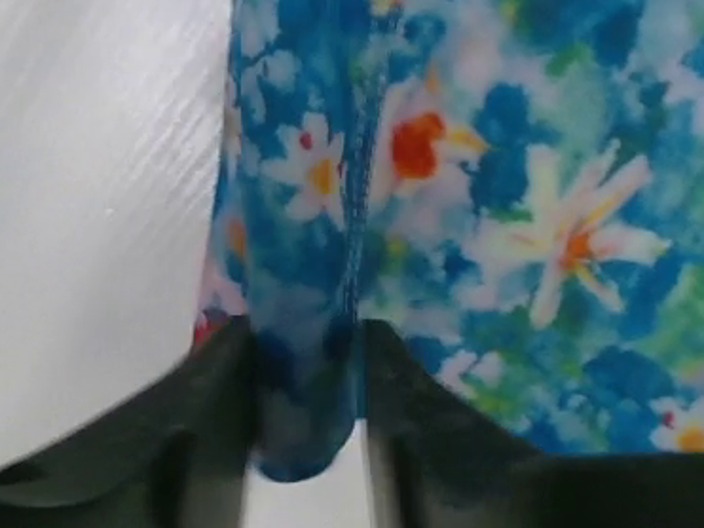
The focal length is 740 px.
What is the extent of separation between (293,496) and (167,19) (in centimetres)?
12.4

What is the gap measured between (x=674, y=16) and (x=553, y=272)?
54mm

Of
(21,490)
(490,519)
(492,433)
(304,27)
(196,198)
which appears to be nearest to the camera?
(490,519)

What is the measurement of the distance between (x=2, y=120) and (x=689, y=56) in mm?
141

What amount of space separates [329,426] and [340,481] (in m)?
0.06

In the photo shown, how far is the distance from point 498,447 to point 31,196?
0.13 metres

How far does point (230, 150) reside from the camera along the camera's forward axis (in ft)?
0.49

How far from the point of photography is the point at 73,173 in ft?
0.54

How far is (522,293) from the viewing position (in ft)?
0.51

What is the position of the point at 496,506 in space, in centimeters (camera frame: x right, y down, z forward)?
(0.8, 1.4, 4.2)

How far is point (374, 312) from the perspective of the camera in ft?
0.52

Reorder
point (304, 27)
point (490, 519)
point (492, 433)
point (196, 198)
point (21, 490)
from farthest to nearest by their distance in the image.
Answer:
point (196, 198) > point (304, 27) > point (492, 433) > point (21, 490) > point (490, 519)

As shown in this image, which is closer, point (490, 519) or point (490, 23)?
point (490, 519)

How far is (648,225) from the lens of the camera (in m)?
0.15

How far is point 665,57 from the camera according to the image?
0.14 meters

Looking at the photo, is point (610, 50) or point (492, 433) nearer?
point (492, 433)

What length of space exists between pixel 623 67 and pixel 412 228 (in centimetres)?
5.1

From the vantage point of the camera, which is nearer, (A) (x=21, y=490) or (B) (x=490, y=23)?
(A) (x=21, y=490)

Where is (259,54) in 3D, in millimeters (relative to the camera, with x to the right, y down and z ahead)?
(-16, -37, 129)

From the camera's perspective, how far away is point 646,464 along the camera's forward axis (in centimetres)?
3.4

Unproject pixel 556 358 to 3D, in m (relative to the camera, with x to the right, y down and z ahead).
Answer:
(0.044, 0.020, 0.160)

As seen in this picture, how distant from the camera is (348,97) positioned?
0.450ft

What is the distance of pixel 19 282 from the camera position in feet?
0.58
